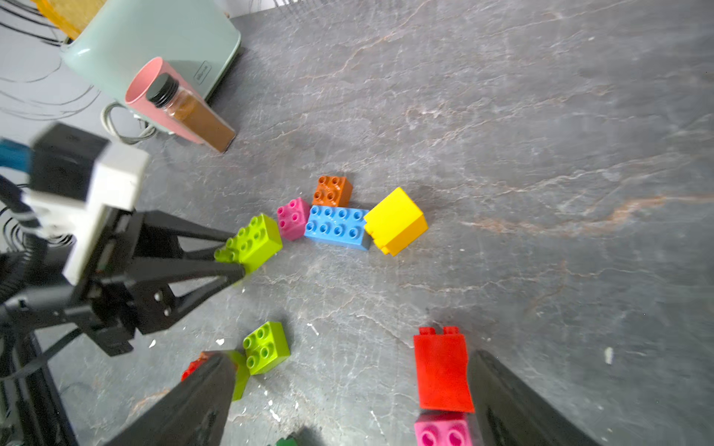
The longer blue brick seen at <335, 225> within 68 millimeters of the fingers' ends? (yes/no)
No
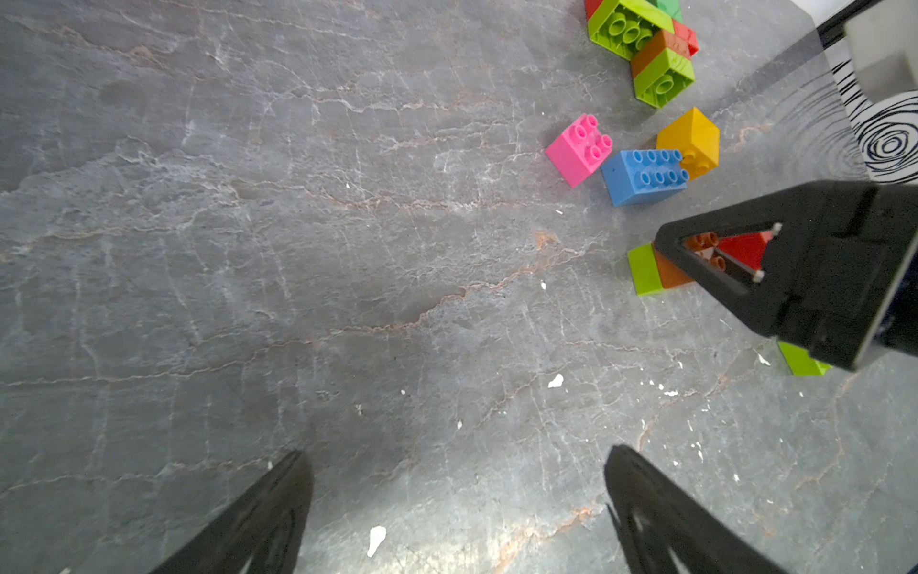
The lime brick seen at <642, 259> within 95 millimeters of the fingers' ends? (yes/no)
No
